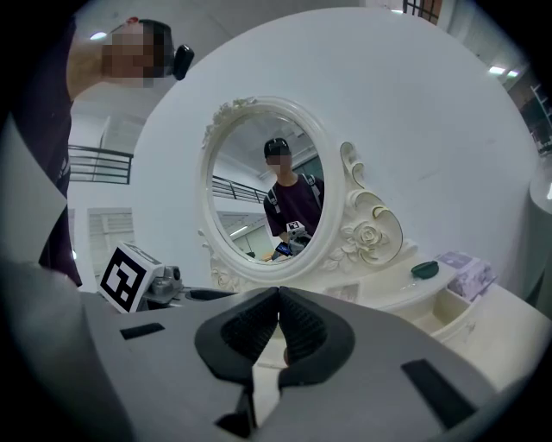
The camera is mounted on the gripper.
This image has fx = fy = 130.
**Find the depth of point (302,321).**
Somewhere near 2.9 inches.

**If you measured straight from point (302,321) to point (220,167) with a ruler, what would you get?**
They're about 24.3 inches apart.

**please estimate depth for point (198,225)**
Around 20.0 inches.

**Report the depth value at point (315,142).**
Roughly 12.6 inches from the viewpoint.

